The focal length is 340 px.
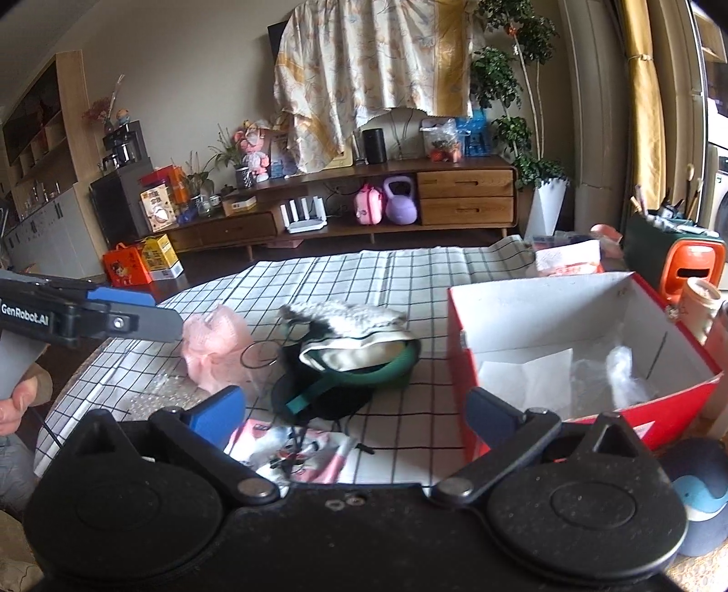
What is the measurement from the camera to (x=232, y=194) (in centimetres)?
181.5

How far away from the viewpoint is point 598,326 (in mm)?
376

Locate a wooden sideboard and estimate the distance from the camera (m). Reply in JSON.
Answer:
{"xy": [409, 200], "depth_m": 1.653}

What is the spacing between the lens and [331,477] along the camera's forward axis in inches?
11.30

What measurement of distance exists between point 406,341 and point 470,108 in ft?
5.154

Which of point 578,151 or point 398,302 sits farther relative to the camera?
point 578,151

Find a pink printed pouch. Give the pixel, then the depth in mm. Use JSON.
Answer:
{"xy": [296, 450], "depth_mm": 316}

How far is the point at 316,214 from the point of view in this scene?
6.332 feet

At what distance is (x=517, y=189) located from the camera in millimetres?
1473

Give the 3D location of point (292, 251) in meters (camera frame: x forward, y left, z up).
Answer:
(2.077, 0.406, 0.364)

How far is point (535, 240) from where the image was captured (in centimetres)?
58.5

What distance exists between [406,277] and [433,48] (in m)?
1.516

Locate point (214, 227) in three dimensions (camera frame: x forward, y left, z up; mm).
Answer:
(1934, 892, 508)

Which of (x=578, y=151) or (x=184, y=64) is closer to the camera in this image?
(x=578, y=151)

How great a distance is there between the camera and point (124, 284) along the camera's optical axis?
2183 millimetres

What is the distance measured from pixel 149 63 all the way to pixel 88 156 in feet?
3.174

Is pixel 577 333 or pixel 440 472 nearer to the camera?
pixel 440 472

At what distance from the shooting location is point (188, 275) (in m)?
2.075

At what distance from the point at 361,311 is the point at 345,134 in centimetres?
162.9
